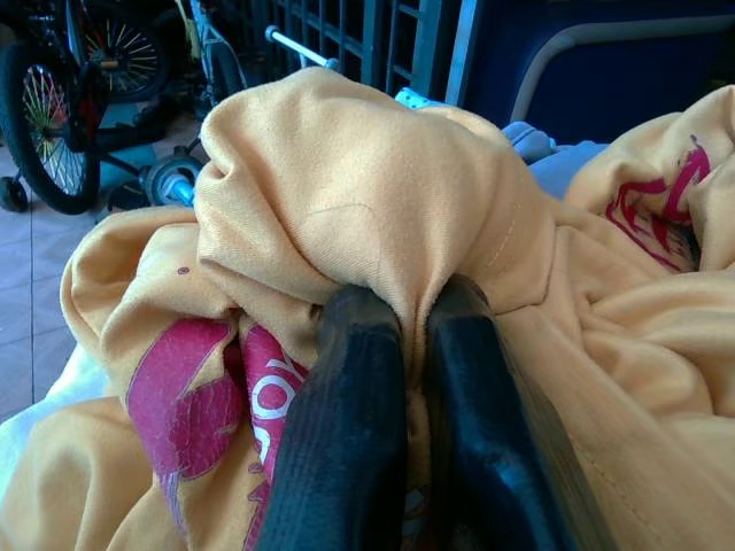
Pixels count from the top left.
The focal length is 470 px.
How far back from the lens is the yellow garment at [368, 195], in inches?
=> Roughly 3 in.
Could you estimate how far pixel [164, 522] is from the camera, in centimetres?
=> Roughly 10 cm.
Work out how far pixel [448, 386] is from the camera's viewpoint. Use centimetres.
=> Roughly 7 cm.
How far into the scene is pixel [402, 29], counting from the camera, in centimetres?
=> Roughly 110 cm.
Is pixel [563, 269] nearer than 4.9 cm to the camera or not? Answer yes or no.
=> No.
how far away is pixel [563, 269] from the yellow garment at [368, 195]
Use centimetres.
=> Roughly 6 cm.
